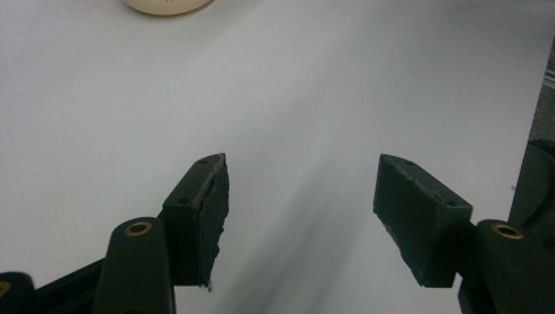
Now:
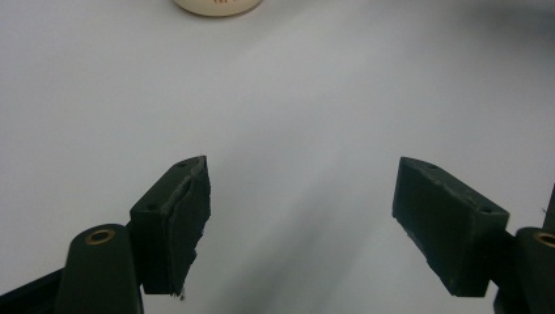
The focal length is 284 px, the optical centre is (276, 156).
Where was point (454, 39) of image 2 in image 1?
[420, 16]
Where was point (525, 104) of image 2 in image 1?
[493, 77]
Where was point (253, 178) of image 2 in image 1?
hidden
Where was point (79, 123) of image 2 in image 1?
[32, 141]
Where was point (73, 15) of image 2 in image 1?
[18, 24]
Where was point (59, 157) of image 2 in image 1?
[12, 180]
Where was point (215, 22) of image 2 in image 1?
[171, 20]
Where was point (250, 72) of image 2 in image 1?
[210, 70]
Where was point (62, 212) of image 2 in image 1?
[18, 238]
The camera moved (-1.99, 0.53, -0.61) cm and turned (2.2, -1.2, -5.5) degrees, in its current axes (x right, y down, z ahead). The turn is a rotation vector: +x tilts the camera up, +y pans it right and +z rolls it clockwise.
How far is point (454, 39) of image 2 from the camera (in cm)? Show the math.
Same point in image 1: (420, 16)
Lens distortion: small
Corrected for the turn = (420, 16) rotated by (-2.2, 1.2, 5.5) degrees = (437, 42)
Parallax in x = 437 - 454 = -17 px
Pixels from centre = 437 - 276 = 161 px
Depth = (focal length × move right - pixels from centre × move ahead) / parallax = (284 × (-1.99) - 161 × (-0.61)) / (-17) = (-565.16 - (-98.21)) / (-17) = -466.95 / (-17) = 27.5 cm
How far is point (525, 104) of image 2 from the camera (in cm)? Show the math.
Same point in image 1: (493, 77)
Lens distortion: small
Corrected for the turn = (493, 77) rotated by (-2.2, 1.2, 5.5) degrees = (507, 109)
Parallax in x = 507 - 525 = -18 px
Pixels from centre = 507 - 276 = 231 px
Depth = (focal length × move right - pixels from centre × move ahead) / parallax = (284 × (-1.99) - 231 × (-0.61)) / (-18) = (-565.16 - (-140.91)) / (-18) = -424.25 / (-18) = 23.6 cm
